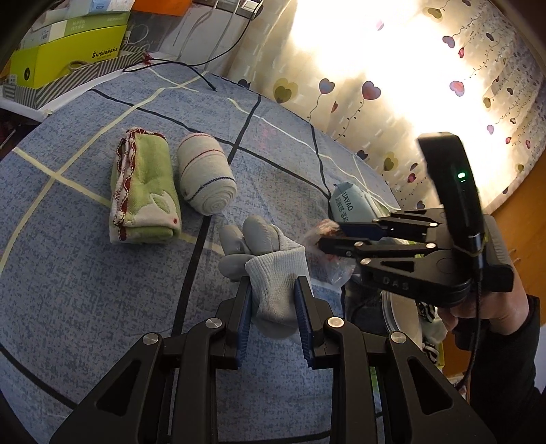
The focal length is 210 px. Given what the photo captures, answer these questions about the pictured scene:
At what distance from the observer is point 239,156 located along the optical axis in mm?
261

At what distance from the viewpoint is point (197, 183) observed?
157mm

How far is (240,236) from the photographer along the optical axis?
5.18 inches

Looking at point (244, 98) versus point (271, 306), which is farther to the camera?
point (244, 98)

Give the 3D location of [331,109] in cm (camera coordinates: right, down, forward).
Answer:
(18.3, -36.3, 54.6)

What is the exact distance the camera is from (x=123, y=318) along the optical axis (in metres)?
0.103

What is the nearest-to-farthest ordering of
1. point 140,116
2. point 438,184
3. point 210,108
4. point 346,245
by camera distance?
point 438,184
point 346,245
point 140,116
point 210,108

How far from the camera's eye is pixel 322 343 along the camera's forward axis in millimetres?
71

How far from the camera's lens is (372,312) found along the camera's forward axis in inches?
7.30

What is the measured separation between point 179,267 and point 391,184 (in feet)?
2.711

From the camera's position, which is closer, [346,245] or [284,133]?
[346,245]

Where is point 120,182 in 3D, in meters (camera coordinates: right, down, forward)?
(-0.107, -0.033, 0.118)

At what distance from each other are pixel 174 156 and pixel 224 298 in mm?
157

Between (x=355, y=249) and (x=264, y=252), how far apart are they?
0.276ft

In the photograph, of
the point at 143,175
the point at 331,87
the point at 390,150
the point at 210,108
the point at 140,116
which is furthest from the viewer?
the point at 390,150

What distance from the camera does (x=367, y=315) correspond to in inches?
7.58

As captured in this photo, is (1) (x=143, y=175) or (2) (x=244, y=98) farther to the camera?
(2) (x=244, y=98)

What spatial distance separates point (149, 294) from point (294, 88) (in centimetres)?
56.8

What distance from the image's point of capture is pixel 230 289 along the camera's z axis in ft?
0.527

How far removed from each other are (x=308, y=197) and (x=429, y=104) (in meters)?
0.665

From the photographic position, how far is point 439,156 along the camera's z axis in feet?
0.264

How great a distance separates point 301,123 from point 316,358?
1.755 feet

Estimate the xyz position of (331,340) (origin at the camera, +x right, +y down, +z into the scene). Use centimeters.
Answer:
(2.4, 4.4, 7.2)
